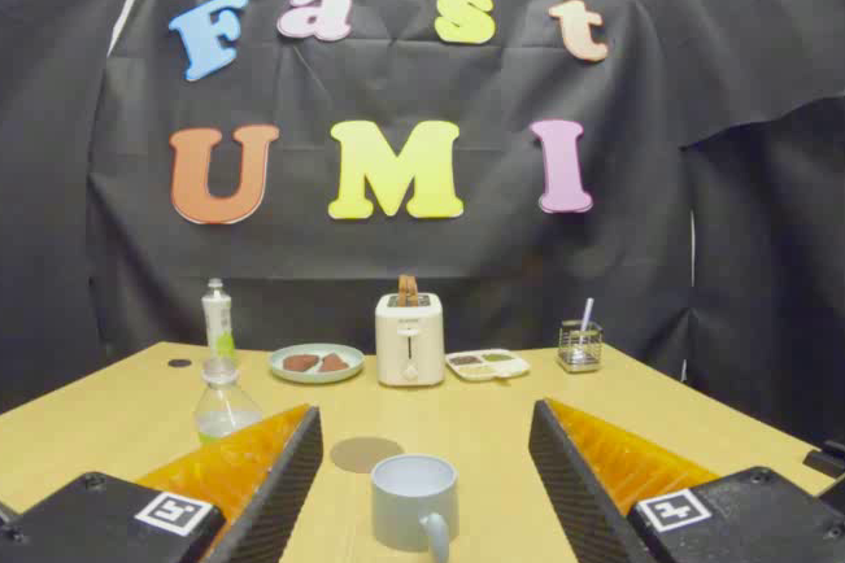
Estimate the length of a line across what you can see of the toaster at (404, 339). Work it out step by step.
Real span ≈ 12.4 cm
Opposite edges: (375, 341), (443, 337)
Apparent span = sqrt((443 - 375)^2 + (341 - 337)^2) = 68 px
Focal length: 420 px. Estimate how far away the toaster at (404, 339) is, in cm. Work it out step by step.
Depth = focal length * real span / apparent span = 420 * 12.4 / 68 = 76.6 cm
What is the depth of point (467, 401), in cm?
66.4
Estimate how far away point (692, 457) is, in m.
0.364
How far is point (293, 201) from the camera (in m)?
1.039
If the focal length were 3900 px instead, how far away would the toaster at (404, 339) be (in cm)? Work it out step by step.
Depth = focal length * real span / apparent span = 3900 * 12.4 / 68 = 711.2 cm
